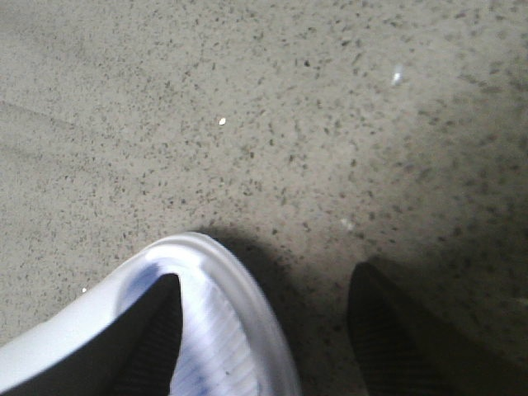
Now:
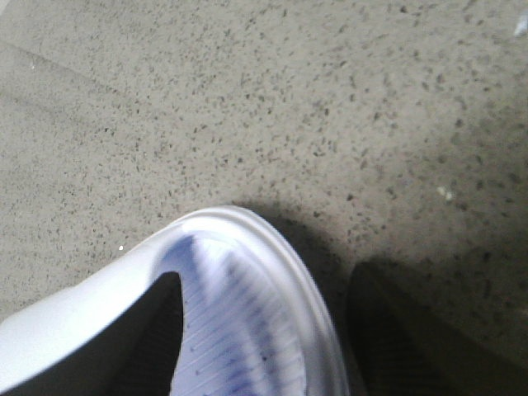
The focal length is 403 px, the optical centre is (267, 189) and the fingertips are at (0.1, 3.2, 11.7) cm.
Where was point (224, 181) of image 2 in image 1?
[171, 221]
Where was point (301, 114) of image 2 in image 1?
[232, 157]
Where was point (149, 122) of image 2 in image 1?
[104, 169]
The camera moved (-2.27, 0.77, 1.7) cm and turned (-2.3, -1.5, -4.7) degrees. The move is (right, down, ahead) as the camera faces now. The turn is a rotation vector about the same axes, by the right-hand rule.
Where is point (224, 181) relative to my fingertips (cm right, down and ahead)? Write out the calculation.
Match in image 1: (171, 221)
Lens distortion: small
With the camera's turn undone = (171, 221) rotated by (2.3, 1.5, 4.7) degrees = (181, 197)
Disparity in x = 181 - 224 = -43 px
Pixels from centre = 181 - 267 = -86 px
Depth = (focal length * move right - pixels from centre * move ahead) / disparity = (403 * (-2.27) - (-86) * 1.7) / (-43) = (-914.81 - (-146.2)) / (-43) = -768.61 / (-43) = 17.9 cm
Right of the camera = (x - centre x) * depth / focal length = (224 - 267) * 17.9 / 403 = -1.9 cm
Down from the camera = (y - centre y) * depth / focal length = (181 - 189) * 17.9 / 403 = -0.4 cm
Offset = (right, down, depth) - fingertips = (-1.9, -0.4, 17.9) - (0.1, 3.2, 11.7) = (-2.0, -3.6, 6.2) cm
Between the fingers? no
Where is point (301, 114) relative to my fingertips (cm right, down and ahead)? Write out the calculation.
Match in image 1: (232, 157)
Lens distortion: small
With the camera's turn undone = (232, 157) rotated by (2.3, 1.5, 4.7) degrees = (246, 138)
Disparity in x = 246 - 301 = -55 px
Pixels from centre = 246 - 267 = -21 px
Depth = (focal length * move right - pixels from centre * move ahead) / disparity = (403 * (-2.27) - (-21) * 1.7) / (-55) = (-914.81 - (-35.7)) / (-55) = -879.11 / (-55) = 16.0 cm
Right of the camera = (x - centre x) * depth / focal length = (301 - 267) * 16.0 / 403 = 1.3 cm
Down from the camera = (y - centre y) * depth / focal length = (114 - 189) * 16.0 / 403 = -3.0 cm
Offset = (right, down, depth) - fingertips = (1.3, -3.0, 16.0) - (0.1, 3.2, 11.7) = (1.2, -6.2, 4.3) cm
Between the fingers? no
